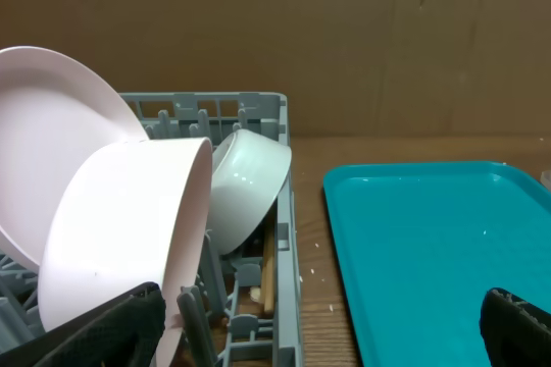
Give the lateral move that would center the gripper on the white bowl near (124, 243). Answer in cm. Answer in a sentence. The left/right displacement of the white bowl near (124, 243) relative to the tool tip is 8.1 cm to the left.
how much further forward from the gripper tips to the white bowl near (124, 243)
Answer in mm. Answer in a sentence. Along the tool axis, the white bowl near (124, 243) sits beyond the tool tip by 40 mm.
